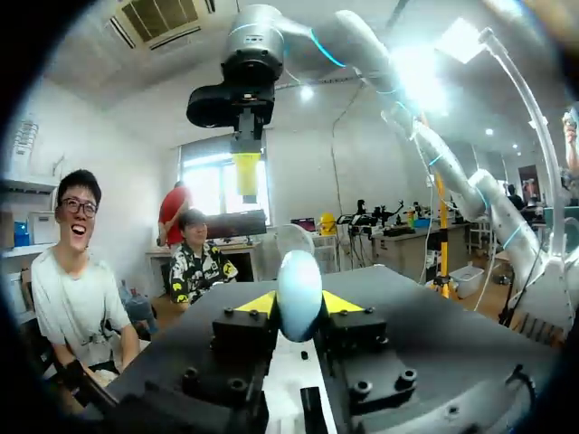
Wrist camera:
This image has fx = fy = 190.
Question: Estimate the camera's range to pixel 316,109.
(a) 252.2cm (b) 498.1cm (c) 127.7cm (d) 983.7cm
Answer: (a) 252.2cm

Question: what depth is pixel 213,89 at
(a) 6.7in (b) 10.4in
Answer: (a) 6.7in

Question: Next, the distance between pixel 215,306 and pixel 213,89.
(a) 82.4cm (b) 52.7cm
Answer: (b) 52.7cm

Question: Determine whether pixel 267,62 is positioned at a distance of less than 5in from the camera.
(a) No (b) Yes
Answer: (a) No

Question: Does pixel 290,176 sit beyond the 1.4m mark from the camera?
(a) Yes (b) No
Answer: (a) Yes

